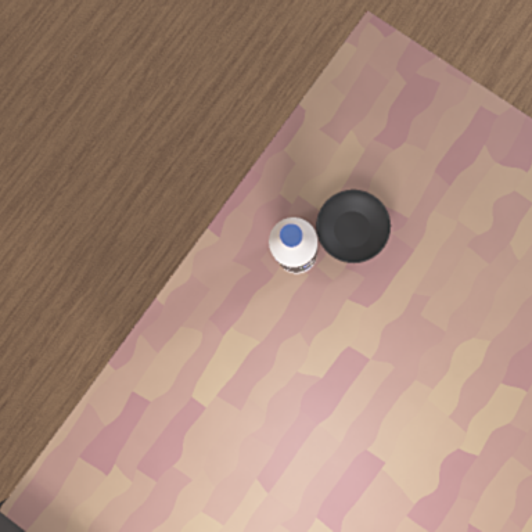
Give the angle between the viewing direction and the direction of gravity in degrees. 8
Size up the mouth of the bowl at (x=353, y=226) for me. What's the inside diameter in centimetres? 11
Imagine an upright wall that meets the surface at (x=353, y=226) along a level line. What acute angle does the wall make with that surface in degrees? 90
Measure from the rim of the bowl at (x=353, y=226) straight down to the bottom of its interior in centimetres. 3
